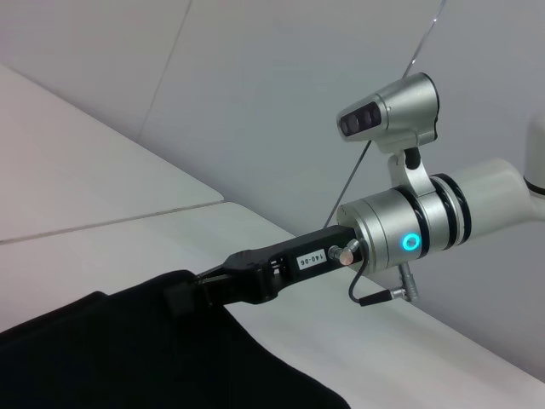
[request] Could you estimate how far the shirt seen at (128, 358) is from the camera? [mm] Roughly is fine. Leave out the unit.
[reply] 368
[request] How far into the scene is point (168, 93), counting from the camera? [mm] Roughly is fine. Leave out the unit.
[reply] 933
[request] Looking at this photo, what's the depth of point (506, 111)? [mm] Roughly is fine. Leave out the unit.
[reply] 761
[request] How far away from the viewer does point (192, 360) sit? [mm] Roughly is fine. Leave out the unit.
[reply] 392
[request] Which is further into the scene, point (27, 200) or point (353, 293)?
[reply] point (353, 293)
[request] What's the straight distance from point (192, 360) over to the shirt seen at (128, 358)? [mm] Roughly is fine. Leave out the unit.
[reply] 49
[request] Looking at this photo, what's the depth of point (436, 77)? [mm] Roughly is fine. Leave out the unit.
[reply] 786
